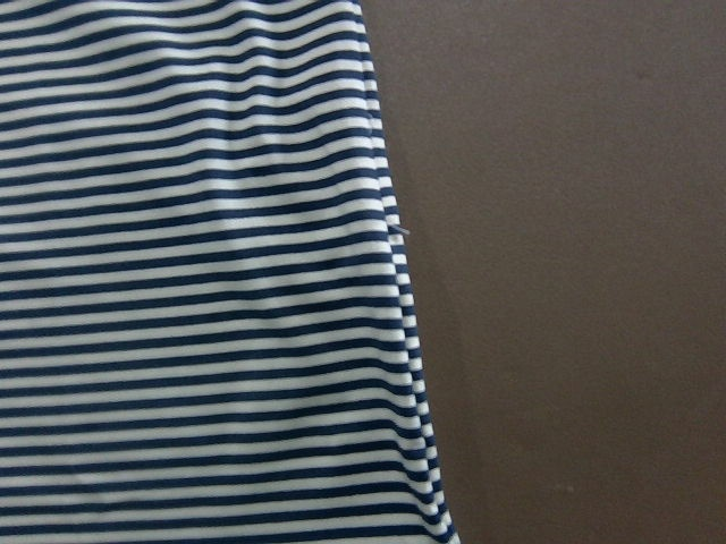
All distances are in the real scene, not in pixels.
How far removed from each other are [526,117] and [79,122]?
0.481ft

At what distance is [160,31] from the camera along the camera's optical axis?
0.173m

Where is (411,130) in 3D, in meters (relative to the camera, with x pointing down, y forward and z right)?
(-0.044, 0.166, 0.015)

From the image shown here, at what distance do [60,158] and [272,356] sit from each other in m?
0.098

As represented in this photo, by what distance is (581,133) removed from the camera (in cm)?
16.3

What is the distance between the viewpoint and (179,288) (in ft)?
0.547

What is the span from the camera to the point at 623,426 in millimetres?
156

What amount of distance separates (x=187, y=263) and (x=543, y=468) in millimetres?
126

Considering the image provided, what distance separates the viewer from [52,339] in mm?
169

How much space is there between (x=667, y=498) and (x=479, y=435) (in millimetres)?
58

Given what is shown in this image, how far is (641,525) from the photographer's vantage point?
154 mm

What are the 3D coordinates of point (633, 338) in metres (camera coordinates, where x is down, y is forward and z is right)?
(0.020, 0.158, 0.081)

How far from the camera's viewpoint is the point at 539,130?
16.3cm

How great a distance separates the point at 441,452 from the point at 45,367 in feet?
0.420

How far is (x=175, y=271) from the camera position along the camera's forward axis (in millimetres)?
167

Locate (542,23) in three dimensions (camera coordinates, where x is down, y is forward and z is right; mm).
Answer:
(-78, 166, 56)

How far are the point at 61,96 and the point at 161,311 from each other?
3.22 inches

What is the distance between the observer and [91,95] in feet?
0.578
